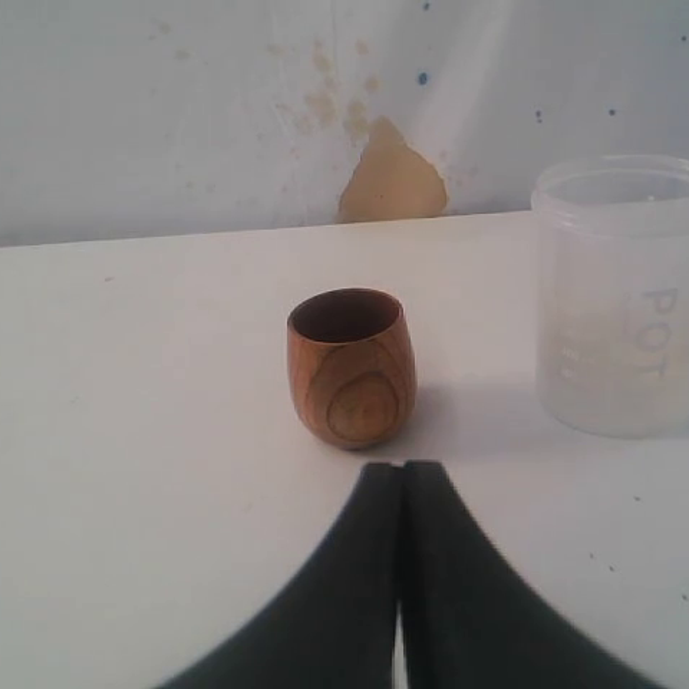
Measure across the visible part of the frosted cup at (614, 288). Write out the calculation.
True size ≈ 16.2 cm
Opposite edges: (591, 431), (637, 155)
Apparent size = √((637 − 591)² + (431 − 155)²) = 280 px
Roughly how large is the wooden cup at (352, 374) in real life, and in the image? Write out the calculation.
True size ≈ 9.1 cm
Opposite edges: (344, 290), (359, 447)
Apparent size = √((359 − 344)² + (447 − 290)²) = 158 px
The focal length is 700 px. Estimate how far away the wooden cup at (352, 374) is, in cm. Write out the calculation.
Distance = focal length × true size / apparent size = 700 × 9.1 / 158 = 40.3 cm
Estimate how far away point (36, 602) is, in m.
0.33
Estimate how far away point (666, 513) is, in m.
0.35
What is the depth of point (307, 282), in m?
0.61
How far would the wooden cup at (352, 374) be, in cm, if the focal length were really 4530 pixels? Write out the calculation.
Distance = focal length × true size / apparent size = 4530 × 9.1 / 158 = 260.9 cm
